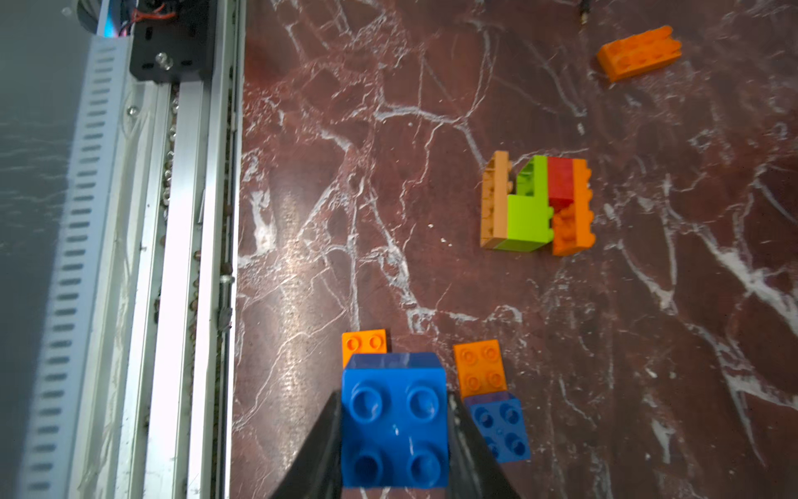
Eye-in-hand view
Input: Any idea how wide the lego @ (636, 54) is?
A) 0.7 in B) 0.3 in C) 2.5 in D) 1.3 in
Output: D) 1.3 in
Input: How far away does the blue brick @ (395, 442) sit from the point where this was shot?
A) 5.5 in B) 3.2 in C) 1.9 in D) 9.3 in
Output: B) 3.2 in
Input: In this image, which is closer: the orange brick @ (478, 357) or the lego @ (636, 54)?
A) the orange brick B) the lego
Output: A) the orange brick
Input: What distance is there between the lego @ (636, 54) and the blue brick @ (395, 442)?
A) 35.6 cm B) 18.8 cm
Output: A) 35.6 cm
